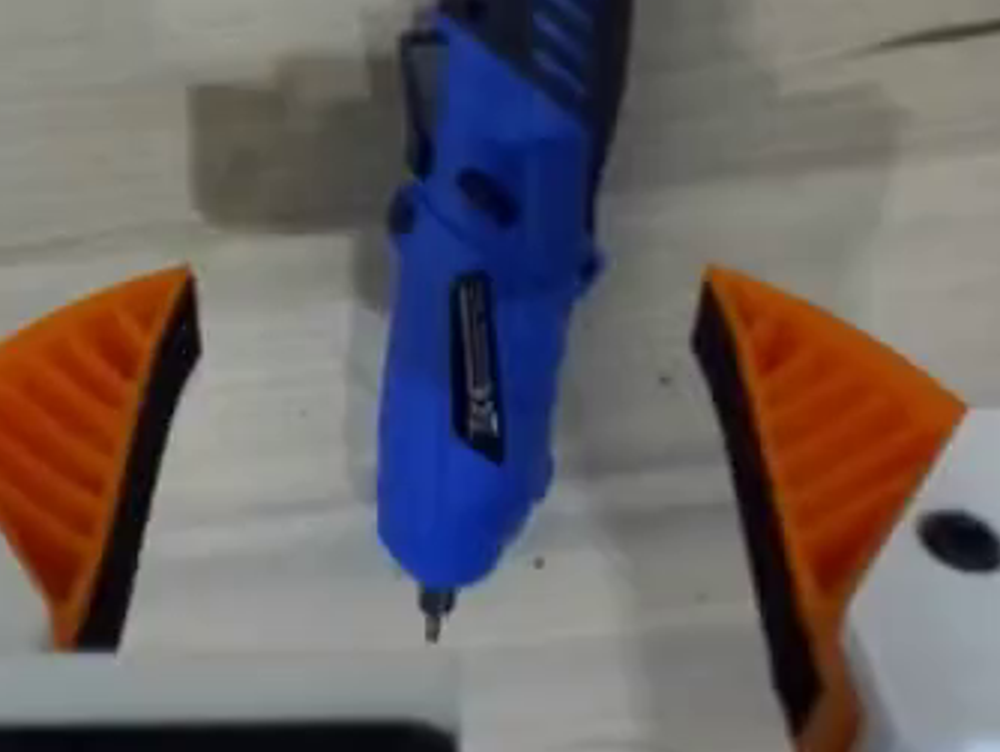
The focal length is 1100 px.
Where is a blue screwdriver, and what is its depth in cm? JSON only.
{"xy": [516, 52], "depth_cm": 25.2}
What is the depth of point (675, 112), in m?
0.296
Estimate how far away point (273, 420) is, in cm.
32.6
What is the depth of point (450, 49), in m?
0.255
